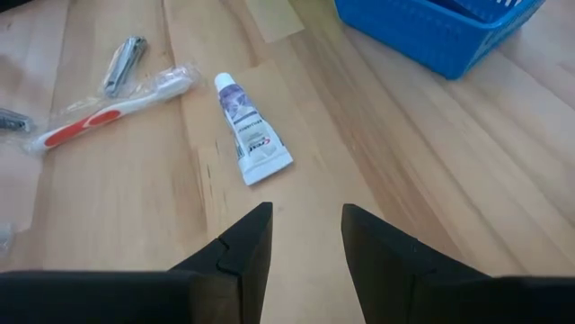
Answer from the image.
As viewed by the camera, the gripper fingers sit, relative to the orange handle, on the right.
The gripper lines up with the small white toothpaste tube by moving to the left.
